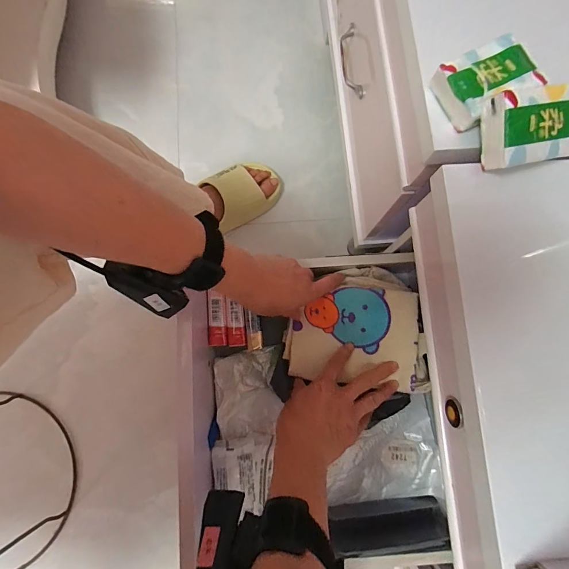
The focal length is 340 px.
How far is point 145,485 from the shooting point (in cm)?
56.2

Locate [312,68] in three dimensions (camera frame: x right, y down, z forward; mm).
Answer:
(60, -462, 736)

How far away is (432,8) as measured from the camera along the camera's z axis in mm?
498

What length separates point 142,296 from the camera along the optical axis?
0.289m

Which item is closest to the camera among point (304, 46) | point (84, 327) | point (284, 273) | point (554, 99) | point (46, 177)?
point (46, 177)

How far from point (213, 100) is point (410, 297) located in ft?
1.925

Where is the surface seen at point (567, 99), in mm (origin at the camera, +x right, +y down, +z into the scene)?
(214, -140, 261)

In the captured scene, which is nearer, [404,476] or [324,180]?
[404,476]

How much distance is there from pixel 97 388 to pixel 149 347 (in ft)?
0.360

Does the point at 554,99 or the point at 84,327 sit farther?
the point at 84,327

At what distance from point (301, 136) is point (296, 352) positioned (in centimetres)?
47.9

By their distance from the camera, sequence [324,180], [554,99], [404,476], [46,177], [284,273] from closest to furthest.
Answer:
[46,177], [554,99], [284,273], [404,476], [324,180]

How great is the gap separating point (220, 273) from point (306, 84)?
0.615 meters

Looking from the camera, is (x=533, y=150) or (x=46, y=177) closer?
(x=46, y=177)

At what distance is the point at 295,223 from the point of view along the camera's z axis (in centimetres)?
67.0

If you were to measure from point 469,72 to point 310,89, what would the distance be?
0.522 meters

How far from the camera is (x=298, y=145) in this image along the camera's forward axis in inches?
27.85

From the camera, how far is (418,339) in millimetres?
403

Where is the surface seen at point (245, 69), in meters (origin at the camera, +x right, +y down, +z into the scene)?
(-0.084, -0.457, 0.734)

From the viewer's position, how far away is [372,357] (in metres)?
0.424

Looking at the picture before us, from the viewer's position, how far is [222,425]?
0.437 metres

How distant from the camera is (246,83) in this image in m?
0.725

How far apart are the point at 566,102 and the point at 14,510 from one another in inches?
35.89
